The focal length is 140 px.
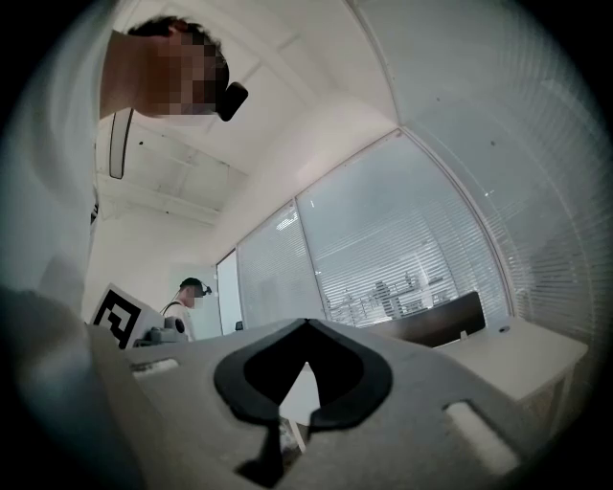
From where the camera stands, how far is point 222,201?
2.413 m

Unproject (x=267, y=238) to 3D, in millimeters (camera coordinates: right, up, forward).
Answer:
(-448, 55, 1570)

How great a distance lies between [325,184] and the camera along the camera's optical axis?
4.165ft

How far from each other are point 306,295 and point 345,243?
533mm

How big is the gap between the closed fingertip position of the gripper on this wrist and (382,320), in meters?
0.946

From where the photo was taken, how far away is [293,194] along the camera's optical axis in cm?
146.0

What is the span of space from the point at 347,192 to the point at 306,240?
20.87 inches

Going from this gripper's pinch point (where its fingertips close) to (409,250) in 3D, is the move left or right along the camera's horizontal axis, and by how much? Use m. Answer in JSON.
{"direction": "right", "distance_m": 0.640}

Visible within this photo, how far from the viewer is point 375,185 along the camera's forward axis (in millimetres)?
995

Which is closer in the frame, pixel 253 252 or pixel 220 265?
pixel 253 252

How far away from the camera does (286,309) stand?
124.6 centimetres

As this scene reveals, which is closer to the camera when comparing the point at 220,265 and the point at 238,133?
the point at 238,133

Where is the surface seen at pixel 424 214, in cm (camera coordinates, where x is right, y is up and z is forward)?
(74.5, 18.5, 76.8)

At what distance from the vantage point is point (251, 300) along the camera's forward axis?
1.553 meters

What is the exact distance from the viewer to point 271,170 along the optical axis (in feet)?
5.929

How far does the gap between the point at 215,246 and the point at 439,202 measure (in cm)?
306.3

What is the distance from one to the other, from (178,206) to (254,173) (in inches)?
62.07

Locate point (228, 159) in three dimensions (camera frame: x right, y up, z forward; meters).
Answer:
(-1.247, 1.326, 1.912)

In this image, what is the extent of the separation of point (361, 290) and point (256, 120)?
2429 millimetres

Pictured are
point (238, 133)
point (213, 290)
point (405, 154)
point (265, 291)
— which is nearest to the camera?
point (405, 154)

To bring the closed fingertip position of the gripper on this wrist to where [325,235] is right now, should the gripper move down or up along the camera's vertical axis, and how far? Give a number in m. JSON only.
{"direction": "up", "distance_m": 0.117}

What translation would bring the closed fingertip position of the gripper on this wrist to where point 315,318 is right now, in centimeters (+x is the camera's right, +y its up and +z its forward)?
(6.7, -53.9, 96.5)

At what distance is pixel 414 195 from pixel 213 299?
287.9 centimetres

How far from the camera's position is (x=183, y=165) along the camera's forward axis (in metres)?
1.664

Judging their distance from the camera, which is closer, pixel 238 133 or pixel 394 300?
pixel 394 300

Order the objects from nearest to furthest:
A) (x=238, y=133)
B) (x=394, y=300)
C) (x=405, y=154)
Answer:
(x=394, y=300)
(x=405, y=154)
(x=238, y=133)

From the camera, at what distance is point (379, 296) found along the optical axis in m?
0.846
